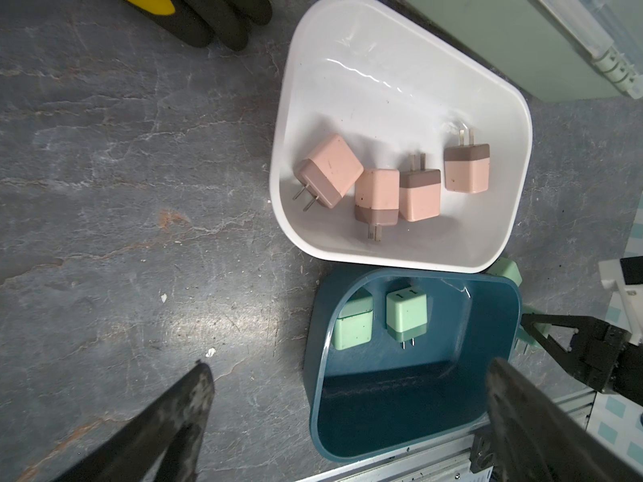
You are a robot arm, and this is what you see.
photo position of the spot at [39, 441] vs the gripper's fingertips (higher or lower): lower
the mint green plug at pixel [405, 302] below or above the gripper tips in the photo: above
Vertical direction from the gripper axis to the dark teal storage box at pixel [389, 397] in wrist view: down
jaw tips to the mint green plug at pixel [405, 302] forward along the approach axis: 16 centimetres
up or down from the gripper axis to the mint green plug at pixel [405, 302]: down
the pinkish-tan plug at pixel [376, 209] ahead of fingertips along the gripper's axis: 16 centimetres
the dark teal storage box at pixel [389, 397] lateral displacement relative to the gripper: 5 centimetres right
